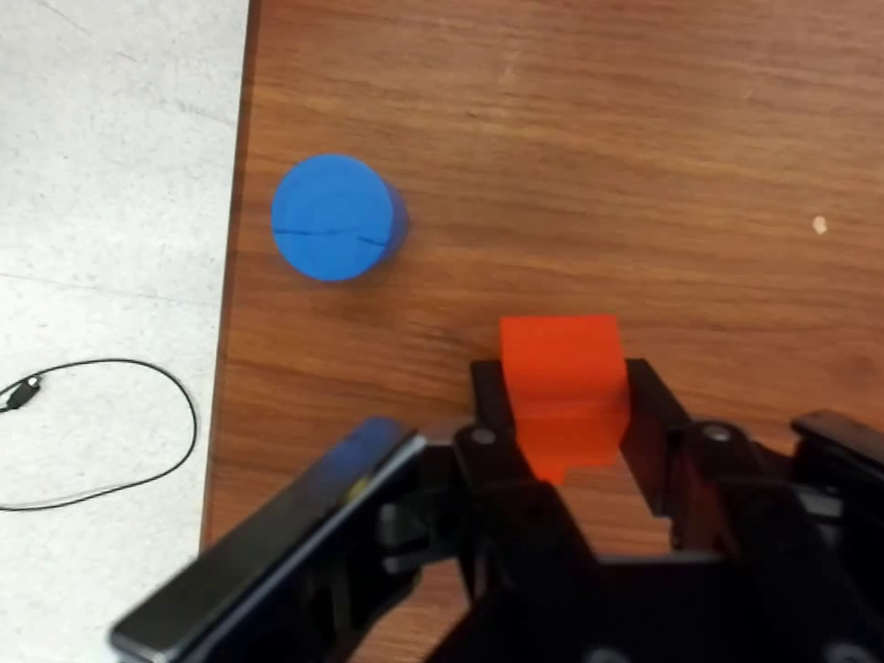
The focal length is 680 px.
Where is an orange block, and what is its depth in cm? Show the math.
Position in the image: (562, 351)
Edge pixels: (556, 316), (578, 466)
Span in the image = √((578 - 556)² + (466 - 316)²) = 152 px
True span ≈ 3.9 cm
Depth = focal length × true span / span in the image = 680 × 3.9 / 152 = 17.4 cm
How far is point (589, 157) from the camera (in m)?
0.223
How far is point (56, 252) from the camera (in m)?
0.981
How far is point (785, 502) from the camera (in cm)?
9.9
